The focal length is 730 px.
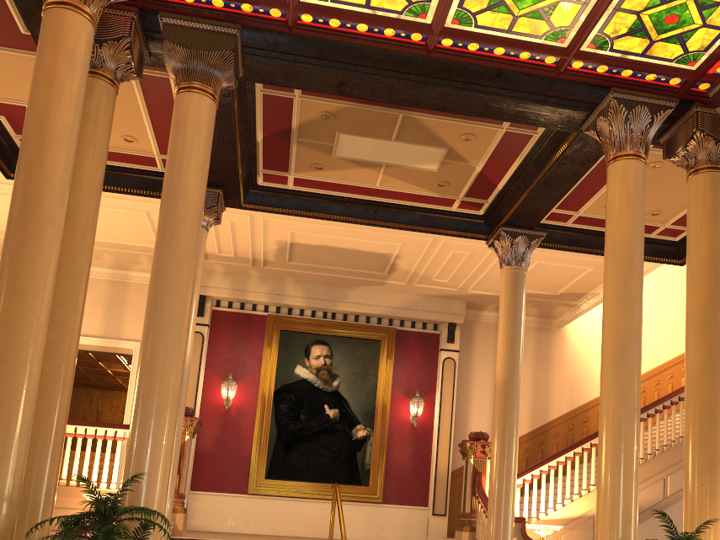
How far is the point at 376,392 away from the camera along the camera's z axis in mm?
14088

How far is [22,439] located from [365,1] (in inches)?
173

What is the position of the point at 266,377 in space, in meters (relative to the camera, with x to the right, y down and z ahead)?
(-1.75, 2.04, 13.86)

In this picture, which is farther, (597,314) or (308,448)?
(597,314)

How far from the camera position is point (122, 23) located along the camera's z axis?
6.50 meters

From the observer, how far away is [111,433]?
388 inches

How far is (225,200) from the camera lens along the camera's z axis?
32.7 feet

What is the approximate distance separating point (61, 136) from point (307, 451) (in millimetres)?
9272

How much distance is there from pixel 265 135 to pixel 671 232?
5.80m

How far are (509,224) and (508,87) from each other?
2947 millimetres

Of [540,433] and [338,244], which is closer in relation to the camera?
[338,244]

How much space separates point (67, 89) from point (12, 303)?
1.58 meters

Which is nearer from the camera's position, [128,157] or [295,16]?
[295,16]

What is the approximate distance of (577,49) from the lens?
6.86 metres

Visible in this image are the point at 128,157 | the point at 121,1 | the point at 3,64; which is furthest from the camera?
the point at 128,157

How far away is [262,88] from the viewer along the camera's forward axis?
801 centimetres

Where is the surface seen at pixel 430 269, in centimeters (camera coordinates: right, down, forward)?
(125, 0, 1300)

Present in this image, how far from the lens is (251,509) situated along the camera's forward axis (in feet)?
42.9

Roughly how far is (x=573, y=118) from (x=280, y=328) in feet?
26.6

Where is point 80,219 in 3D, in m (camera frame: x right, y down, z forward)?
(-2.22, -0.38, 6.09)

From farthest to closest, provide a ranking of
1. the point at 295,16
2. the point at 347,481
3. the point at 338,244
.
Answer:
1. the point at 347,481
2. the point at 338,244
3. the point at 295,16

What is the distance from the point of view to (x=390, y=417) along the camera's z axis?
14.0 metres

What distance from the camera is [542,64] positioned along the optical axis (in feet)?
23.6
